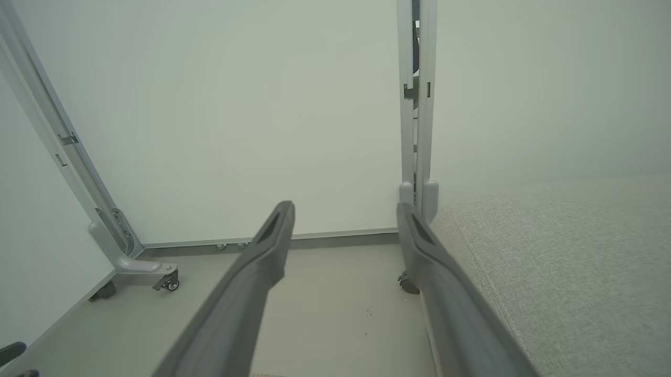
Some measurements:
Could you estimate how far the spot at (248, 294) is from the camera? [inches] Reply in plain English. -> The spot at (248, 294) lies at roughly 2.8 inches from the camera.
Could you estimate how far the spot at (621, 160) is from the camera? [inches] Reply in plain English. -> The spot at (621, 160) lies at roughly 25.5 inches from the camera.
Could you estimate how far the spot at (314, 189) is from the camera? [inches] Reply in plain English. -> The spot at (314, 189) lies at roughly 30.2 inches from the camera.
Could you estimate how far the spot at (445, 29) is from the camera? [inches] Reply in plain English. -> The spot at (445, 29) lies at roughly 22.2 inches from the camera.
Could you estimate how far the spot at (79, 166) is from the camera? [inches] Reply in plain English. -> The spot at (79, 166) lies at roughly 29.1 inches from the camera.
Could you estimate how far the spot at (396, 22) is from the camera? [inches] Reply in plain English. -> The spot at (396, 22) lies at roughly 22.4 inches from the camera.
